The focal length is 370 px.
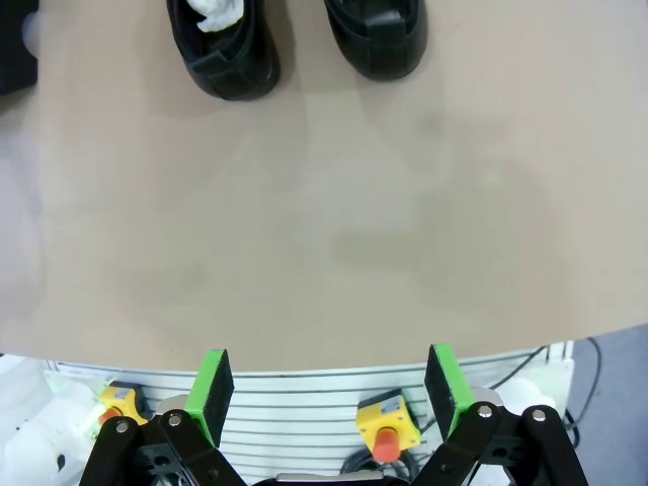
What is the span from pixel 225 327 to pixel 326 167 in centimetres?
19.8

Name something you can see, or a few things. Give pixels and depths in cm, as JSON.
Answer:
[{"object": "shoes", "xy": [225, 46], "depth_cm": 21.5}]

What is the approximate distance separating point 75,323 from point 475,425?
51.2cm

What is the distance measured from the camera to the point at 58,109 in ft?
1.126

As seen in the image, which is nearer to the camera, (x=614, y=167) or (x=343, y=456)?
(x=614, y=167)

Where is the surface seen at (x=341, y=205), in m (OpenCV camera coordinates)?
(0.015, -0.040, 0.327)

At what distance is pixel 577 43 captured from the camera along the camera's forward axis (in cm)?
24.9

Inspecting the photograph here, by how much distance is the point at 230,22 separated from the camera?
0.260m

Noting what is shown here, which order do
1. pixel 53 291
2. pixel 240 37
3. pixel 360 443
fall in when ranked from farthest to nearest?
pixel 360 443 → pixel 53 291 → pixel 240 37

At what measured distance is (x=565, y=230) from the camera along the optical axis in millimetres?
299

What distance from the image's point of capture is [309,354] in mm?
371

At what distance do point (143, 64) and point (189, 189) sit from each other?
5.82 inches

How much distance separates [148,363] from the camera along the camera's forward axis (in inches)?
16.18

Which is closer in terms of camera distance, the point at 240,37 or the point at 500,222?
the point at 240,37

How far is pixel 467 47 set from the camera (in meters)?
0.272

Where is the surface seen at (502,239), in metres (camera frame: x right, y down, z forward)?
(0.163, -0.009, 0.312)

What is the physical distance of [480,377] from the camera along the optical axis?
481 millimetres

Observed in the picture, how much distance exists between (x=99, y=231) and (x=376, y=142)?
322mm
